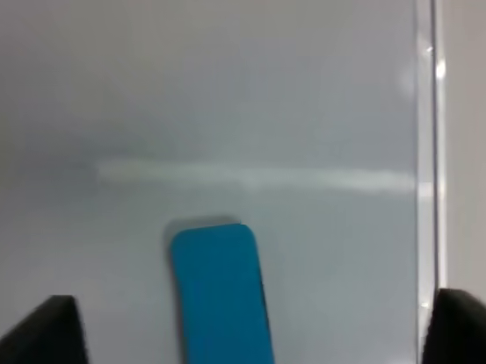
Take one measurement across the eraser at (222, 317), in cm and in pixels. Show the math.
Physical span: about 5.5 cm
Endpoints: (177, 324), (266, 311)
Span in the image = sqrt((266 - 177)^2 + (324 - 311)^2) = 90 px
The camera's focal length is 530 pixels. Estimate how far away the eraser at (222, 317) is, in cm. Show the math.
Depth = focal length * physical span / span in the image = 530 * 5.5 / 90 = 32.4 cm
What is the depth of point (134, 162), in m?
0.336
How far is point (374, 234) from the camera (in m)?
0.333
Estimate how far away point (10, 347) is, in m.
0.099
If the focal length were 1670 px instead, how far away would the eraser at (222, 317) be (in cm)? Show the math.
Depth = focal length * physical span / span in the image = 1670 * 5.5 / 90 = 102.1 cm
